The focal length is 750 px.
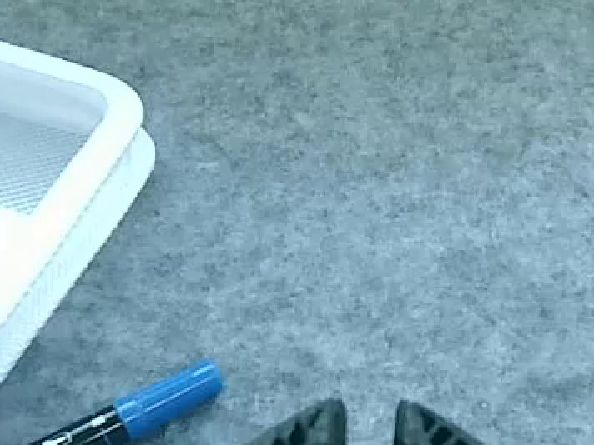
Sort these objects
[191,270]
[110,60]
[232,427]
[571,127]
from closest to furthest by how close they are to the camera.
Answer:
[232,427] → [191,270] → [571,127] → [110,60]

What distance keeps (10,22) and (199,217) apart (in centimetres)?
11.6

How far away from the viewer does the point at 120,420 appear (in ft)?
0.588

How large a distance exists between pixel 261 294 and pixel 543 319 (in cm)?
7.9

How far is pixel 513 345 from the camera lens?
0.195 meters

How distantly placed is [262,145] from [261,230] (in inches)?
1.34

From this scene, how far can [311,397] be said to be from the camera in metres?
0.190

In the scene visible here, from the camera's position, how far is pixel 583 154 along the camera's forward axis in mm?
236

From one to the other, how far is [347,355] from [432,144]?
0.268 feet

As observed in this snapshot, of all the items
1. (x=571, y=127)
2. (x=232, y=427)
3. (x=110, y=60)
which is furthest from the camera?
(x=110, y=60)

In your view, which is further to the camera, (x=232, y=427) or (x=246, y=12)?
(x=246, y=12)

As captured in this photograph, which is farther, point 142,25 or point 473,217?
point 142,25

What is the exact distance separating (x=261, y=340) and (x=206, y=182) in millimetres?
59

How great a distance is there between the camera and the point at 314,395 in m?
0.190

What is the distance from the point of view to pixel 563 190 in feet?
0.745

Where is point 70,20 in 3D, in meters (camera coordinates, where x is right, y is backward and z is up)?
(-0.079, -0.288, 0.071)

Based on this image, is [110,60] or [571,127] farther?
[110,60]

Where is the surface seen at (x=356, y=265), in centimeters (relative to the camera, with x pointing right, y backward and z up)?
(1.7, -21.5, -1.2)

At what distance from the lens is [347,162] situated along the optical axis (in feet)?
0.785

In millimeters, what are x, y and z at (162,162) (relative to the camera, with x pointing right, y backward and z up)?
(-41, -244, 18)

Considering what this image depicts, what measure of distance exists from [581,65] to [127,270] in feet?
0.553

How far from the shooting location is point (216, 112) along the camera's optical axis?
25.6 cm

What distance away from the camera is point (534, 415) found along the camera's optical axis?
0.182 m
